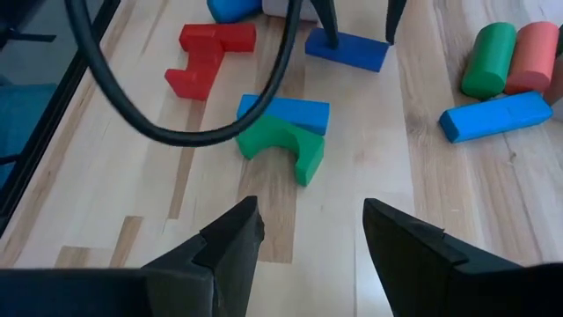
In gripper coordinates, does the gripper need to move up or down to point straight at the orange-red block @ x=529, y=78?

up

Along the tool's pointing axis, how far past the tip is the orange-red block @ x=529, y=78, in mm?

135 millimeters

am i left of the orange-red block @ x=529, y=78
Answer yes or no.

yes

